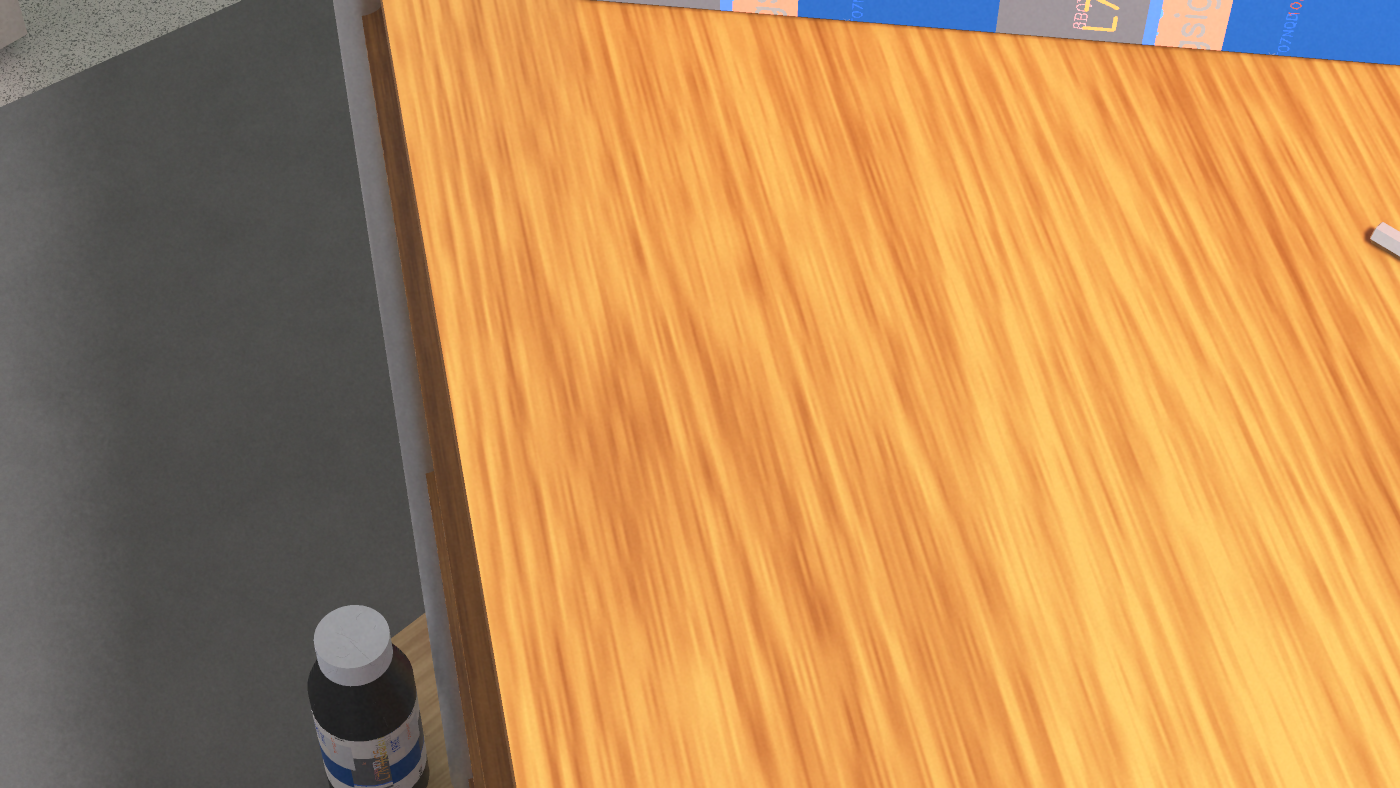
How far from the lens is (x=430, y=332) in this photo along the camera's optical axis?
58.5 cm

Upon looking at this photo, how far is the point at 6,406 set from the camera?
44.70 inches

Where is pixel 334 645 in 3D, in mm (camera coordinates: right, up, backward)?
(-144, -99, -916)

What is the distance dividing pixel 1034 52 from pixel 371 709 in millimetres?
642

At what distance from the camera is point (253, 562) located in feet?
3.532

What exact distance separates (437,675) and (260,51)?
1.636 feet

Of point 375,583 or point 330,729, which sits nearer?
point 330,729

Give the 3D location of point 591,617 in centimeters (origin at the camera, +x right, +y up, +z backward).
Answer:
(-1.3, -2.6, -27.4)

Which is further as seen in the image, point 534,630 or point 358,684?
point 358,684

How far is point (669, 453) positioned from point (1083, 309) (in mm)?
59

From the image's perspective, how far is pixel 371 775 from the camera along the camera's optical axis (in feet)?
3.150

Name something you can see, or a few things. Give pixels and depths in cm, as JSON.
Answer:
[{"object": "bottle", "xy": [365, 704], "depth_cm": 92.6}]

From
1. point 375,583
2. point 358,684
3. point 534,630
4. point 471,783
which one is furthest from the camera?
point 375,583

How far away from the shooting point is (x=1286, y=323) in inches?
11.97

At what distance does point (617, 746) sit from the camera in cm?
26.3

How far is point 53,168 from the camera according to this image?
48.82 inches

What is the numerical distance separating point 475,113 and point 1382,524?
0.445ft

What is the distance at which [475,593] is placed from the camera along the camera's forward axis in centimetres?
53.4
